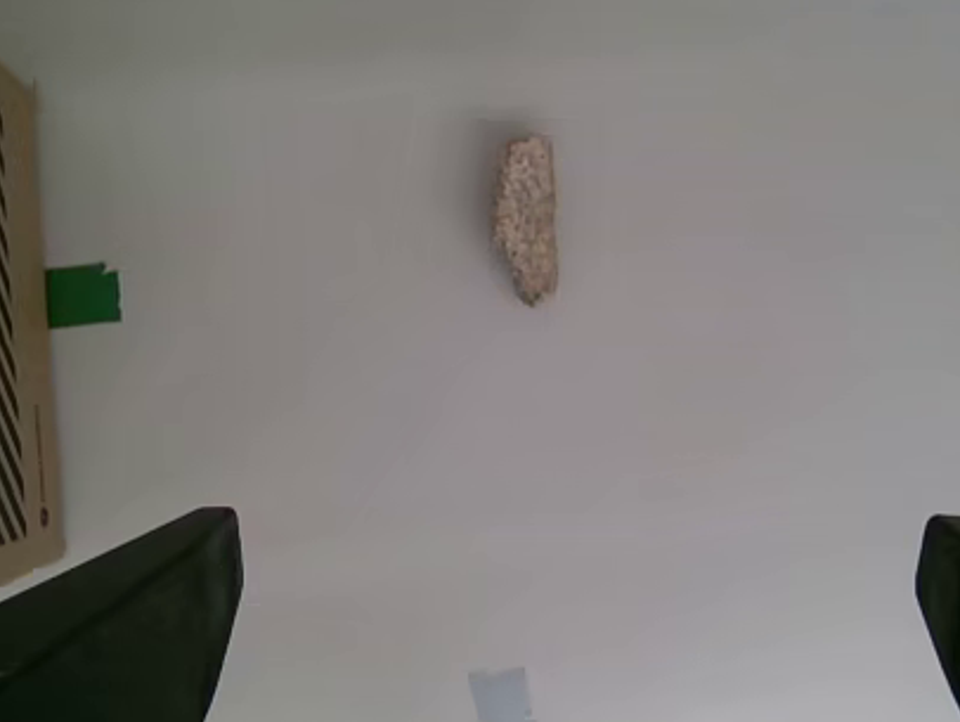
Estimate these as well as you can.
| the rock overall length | 6.6 cm. |
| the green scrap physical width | 3.0 cm. |
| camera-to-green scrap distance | 39.2 cm. |
